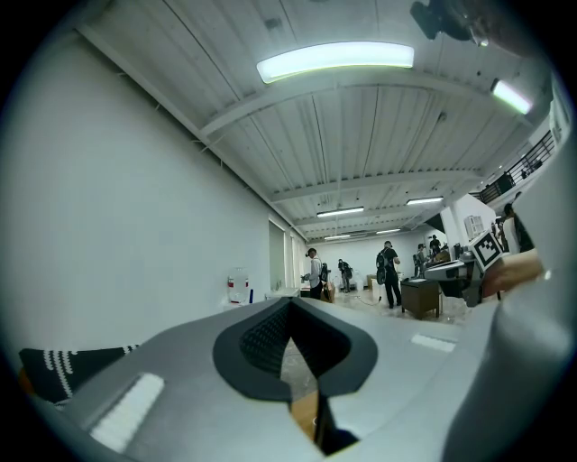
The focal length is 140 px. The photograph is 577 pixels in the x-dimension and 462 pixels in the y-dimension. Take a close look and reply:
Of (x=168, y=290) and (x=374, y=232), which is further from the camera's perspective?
(x=374, y=232)

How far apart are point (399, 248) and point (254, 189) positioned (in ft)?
17.615

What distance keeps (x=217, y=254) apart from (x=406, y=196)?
4647mm

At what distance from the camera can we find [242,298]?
60.60 inches

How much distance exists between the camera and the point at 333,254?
5.017m

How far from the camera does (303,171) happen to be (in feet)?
7.601

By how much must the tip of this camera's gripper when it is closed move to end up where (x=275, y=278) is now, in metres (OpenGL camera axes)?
(-0.331, -1.129, -3.172)

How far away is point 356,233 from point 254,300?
411.8 cm

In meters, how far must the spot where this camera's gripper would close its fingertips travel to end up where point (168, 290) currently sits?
1.374

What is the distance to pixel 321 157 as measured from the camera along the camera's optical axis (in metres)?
1.979

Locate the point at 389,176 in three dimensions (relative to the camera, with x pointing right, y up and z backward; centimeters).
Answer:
(201.7, 109.6, -226.5)

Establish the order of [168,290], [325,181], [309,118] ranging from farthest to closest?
[325,181]
[309,118]
[168,290]

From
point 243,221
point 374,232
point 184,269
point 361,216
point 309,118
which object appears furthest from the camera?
point 374,232

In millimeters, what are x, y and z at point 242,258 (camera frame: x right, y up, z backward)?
(-704, -428, -2033)

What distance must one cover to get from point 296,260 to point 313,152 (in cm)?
373.7

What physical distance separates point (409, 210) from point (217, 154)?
5.348m

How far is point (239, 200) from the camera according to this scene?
2145 millimetres

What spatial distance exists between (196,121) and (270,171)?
139.5 centimetres

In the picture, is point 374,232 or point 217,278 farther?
point 374,232

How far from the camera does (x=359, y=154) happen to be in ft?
6.183

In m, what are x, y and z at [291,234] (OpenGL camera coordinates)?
(0.113, -0.110, -4.703)

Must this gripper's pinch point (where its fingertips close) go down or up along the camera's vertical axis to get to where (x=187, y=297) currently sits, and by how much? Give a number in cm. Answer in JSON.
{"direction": "down", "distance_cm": 58.4}

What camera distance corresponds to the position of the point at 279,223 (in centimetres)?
396.2

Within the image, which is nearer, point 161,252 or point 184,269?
point 161,252

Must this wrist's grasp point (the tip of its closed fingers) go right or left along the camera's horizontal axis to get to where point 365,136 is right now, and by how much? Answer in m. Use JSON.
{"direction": "right", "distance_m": 1.077}

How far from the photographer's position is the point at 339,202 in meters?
3.471

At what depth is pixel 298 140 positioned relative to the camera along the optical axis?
1663 millimetres
